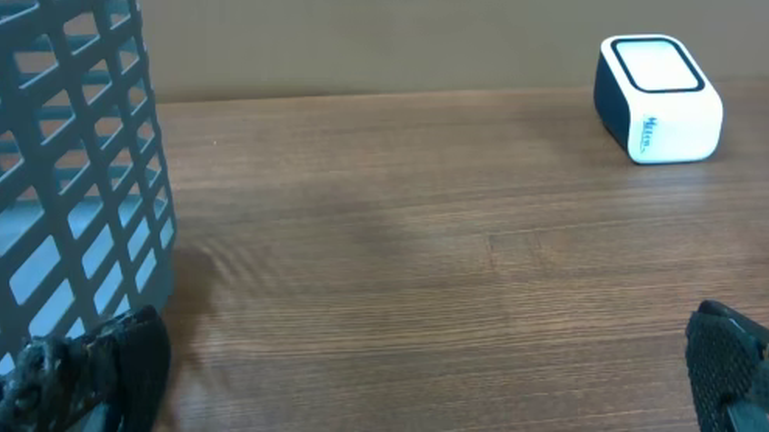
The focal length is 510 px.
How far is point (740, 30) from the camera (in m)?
0.623
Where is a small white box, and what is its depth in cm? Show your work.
Location: (657, 104)
Edges: (594, 98), (720, 98)
Size in the image = 720 - 594 = 126 px
Real size ≈ 12.0 cm
Distance from the camera = focal length * real size / size in the image = 510 * 12.0 / 126 = 48.6 cm
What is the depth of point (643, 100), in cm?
45.4
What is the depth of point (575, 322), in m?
0.312
